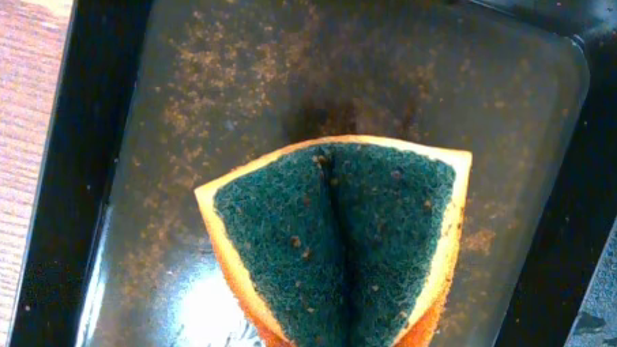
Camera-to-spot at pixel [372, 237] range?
0.084 m
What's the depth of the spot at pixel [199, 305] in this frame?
0.186 m
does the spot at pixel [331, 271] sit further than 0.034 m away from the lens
yes
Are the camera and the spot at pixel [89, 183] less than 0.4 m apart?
yes
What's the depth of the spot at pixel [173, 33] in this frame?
0.176 m
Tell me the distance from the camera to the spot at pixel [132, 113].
0.179 m
